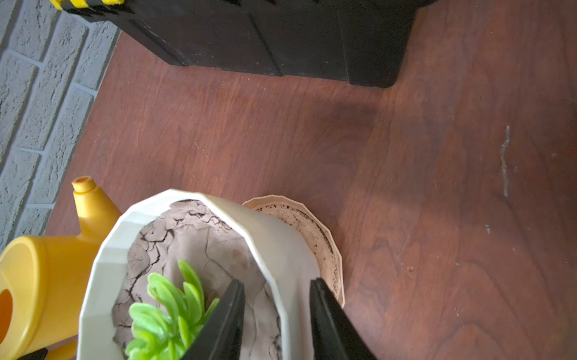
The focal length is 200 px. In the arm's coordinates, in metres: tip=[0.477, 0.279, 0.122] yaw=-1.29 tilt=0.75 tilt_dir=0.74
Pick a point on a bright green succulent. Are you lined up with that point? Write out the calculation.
Bright green succulent: pixel (171, 310)
Going straight down, the gripper lands at: (322, 255)
Offset right in the image ≈ -0.053 m
Offset up in the image ≈ -0.011 m
Image right, in the arm's axes = (cos(yaw), sin(yaw)) = (cos(-1.29), sin(-1.29)) = (0.277, -0.961)
Image up, in the arm's axes = (-sin(yaw), cos(yaw)) = (0.961, 0.277)
Move = offset right · image right + offset up · image up = -0.053 · (0.277, -0.961) + (-0.011) · (0.961, 0.277) = (-0.025, 0.048) m
Target = tip + move = (0.477, 0.279) + (-0.025, 0.048) = (0.452, 0.327) m
Length of the move = √((-0.025)² + 0.048²) = 0.054 m
Lined up (within 0.02 m)? 0.054 ≥ 0.02, so no
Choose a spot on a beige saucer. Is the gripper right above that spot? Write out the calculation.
Beige saucer: pixel (325, 237)
Going straight down, the gripper lands at: (322, 255)
Offset right in the image ≈ 0.003 m
Offset up in the image ≈ 0.016 m
Image right, in the arm's axes = (cos(yaw), sin(yaw)) = (cos(-1.29), sin(-1.29)) = (0.277, -0.961)
Image up, in the arm's axes = (-sin(yaw), cos(yaw)) = (0.961, 0.277)
Move = offset right · image right + offset up · image up = 0.003 · (0.277, -0.961) + 0.016 · (0.961, 0.277) = (0.016, 0.002) m
Target = tip + move = (0.477, 0.279) + (0.016, 0.002) = (0.493, 0.281) m
Length of the move = √(0.016² + 0.002²) = 0.016 m
Lined up (within 0.02 m)? 0.016 < 0.02, so yes
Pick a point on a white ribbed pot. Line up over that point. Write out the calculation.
White ribbed pot: pixel (103, 265)
Going straight down, the gripper lands at: (322, 255)
Offset right in the image ≈ -0.115 m
Offset up in the image ≈ 0.004 m
Image right, in the arm's axes = (cos(yaw), sin(yaw)) = (cos(-1.29), sin(-1.29)) = (0.277, -0.961)
Image up, in the arm's axes = (-sin(yaw), cos(yaw)) = (0.961, 0.277)
Move = offset right · image right + offset up · image up = -0.115 · (0.277, -0.961) + 0.004 · (0.961, 0.277) = (-0.028, 0.112) m
Target = tip + move = (0.477, 0.279) + (-0.028, 0.112) = (0.449, 0.391) m
Length of the move = √((-0.028)² + 0.112²) = 0.115 m
Lined up before the move (within 0.02 m)? 0.115 ≥ 0.02, so no
